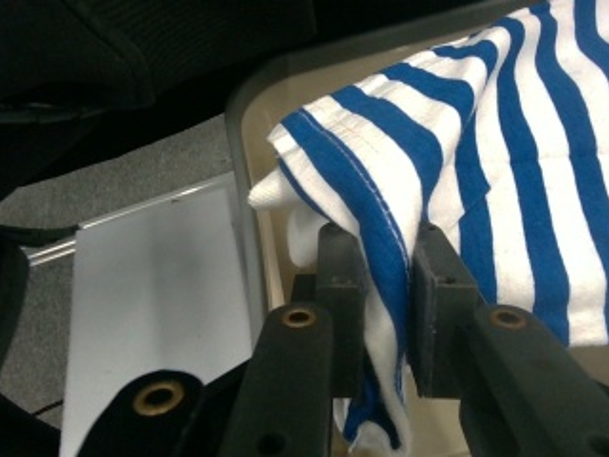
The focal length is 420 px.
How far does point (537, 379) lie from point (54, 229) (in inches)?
52.69

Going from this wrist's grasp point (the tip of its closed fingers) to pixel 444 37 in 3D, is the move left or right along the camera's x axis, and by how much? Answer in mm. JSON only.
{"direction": "right", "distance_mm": 55}

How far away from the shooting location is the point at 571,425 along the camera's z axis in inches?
1.82

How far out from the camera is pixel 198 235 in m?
0.267

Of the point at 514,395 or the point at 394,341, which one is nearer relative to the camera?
the point at 514,395

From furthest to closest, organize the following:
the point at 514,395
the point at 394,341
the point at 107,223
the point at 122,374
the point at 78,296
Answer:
the point at 107,223
the point at 78,296
the point at 122,374
the point at 394,341
the point at 514,395

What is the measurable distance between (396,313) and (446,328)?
14 millimetres

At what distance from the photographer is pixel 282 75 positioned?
8.33 inches

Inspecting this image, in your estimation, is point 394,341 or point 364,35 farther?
point 364,35

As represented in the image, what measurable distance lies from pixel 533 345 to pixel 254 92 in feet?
0.591

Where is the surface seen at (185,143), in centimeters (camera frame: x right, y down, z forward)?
(-36.3, -26.2, 131.2)

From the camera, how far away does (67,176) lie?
4.418 feet

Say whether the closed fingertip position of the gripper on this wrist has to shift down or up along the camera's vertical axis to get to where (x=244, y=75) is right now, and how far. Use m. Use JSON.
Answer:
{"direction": "up", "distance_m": 0.082}

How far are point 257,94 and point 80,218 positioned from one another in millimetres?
1205

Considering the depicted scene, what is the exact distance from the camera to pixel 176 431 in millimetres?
52

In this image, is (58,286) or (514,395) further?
(58,286)

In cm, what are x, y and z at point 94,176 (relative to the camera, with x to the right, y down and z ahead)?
(-64.2, -16.1, 132.3)

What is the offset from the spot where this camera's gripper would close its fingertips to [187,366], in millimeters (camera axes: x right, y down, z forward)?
(-79, 66, 112)

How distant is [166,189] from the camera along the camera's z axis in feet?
4.057

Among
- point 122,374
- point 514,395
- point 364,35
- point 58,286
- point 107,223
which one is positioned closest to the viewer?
point 514,395

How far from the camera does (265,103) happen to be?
0.213m

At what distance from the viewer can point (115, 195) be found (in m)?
1.265

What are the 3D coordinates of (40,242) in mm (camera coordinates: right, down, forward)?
(-703, 38, 1164)

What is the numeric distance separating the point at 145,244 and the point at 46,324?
39.47 inches

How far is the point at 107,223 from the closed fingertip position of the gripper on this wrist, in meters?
0.232

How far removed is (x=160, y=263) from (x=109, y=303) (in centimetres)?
3.7

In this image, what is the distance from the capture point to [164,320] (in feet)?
0.791
